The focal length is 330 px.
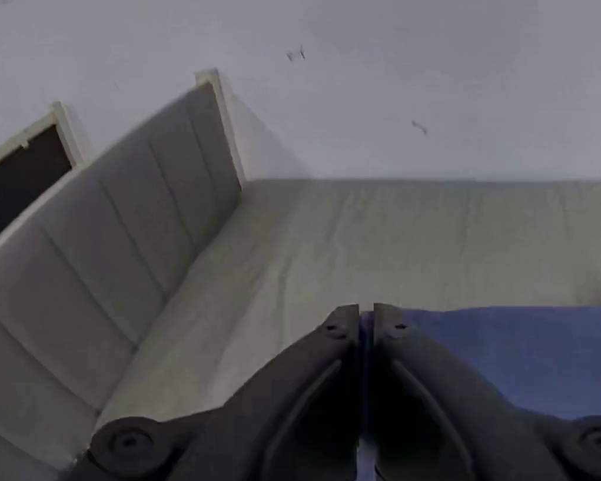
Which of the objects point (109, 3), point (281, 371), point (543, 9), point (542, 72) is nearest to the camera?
point (281, 371)

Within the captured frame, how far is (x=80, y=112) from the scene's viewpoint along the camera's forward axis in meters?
1.169

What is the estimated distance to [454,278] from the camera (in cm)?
64.9

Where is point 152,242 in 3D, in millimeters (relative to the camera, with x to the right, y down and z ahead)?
(-331, 16, 718)

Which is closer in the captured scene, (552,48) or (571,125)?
(552,48)

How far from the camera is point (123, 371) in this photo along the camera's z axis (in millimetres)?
626

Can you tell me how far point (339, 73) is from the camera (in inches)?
31.55

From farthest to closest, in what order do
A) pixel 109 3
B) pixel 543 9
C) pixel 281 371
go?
pixel 109 3
pixel 543 9
pixel 281 371

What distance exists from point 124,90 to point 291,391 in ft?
4.192

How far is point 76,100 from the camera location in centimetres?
113.4

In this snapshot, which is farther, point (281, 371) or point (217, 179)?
point (217, 179)

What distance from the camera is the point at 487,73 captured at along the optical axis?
67.8 cm

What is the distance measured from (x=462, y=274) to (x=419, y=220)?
8.01 inches

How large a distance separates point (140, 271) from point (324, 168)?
0.612 meters

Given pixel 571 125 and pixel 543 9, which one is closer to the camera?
pixel 543 9

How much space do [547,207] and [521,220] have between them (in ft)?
0.342

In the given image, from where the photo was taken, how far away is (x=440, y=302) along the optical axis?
24.36 inches

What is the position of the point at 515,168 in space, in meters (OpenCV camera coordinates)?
(0.631, -0.193, 0.828)

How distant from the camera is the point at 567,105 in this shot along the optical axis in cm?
64.8

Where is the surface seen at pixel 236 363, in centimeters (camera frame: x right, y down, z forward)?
(-12.6, 23.5, 61.8)

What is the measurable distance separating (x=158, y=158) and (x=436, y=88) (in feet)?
2.334

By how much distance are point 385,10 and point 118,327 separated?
928mm

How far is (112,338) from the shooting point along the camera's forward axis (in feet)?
1.992
